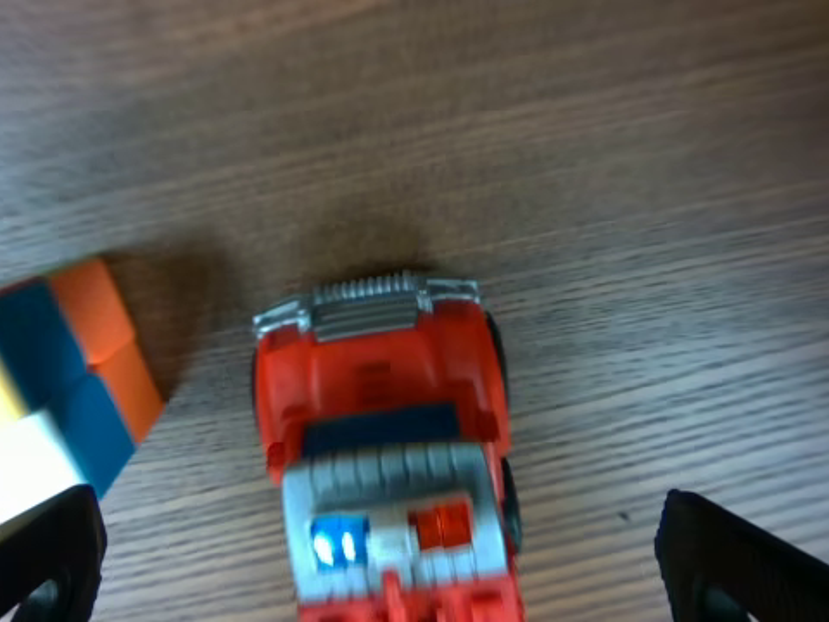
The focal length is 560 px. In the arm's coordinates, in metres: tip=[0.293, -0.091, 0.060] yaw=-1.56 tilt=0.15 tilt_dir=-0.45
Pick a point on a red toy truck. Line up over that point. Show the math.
Red toy truck: pixel (389, 484)
Going straight down, the gripper lands at: (382, 500)
Offset right in the image ≈ 0.001 m
Offset up in the image ≈ 0.001 m
Image right, in the arm's axes = (cos(yaw), sin(yaw)) = (cos(-1.56), sin(-1.56)) = (0.011, -1.000)
Image up, in the arm's axes = (-sin(yaw), cos(yaw)) = (1.000, 0.011)
Move = offset right * image right + offset up * image up = 0.001 * (0.011, -1.000) + 0.001 * (1.000, 0.011) = (0.001, -0.001) m
Goal = tip + move = (0.293, -0.091) + (0.001, -0.001) = (0.294, -0.092) m
Length of the move = sqrt(0.001^2 + (-0.001)^2) = 0.001 m
Lined up to begin with (within 0.02 m)? 0.001 < 0.02, so yes
